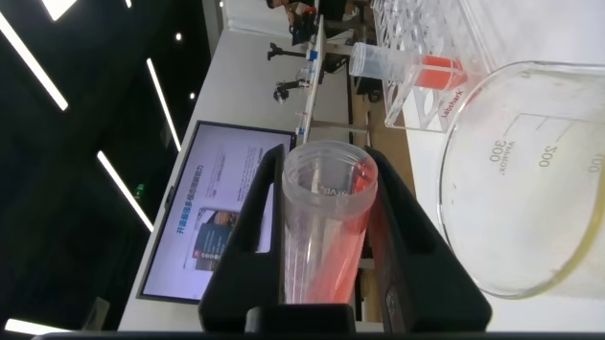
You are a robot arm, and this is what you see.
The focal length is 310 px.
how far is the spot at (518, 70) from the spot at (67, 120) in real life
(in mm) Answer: 4786
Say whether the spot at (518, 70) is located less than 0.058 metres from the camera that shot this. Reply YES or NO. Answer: NO
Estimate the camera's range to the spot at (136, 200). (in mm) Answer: 5135
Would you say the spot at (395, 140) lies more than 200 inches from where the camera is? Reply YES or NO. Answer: NO
